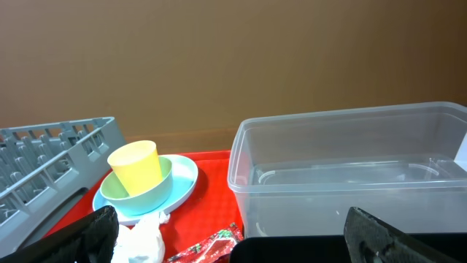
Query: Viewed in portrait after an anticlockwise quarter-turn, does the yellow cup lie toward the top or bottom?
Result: bottom
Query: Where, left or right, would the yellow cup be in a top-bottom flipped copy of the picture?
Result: left
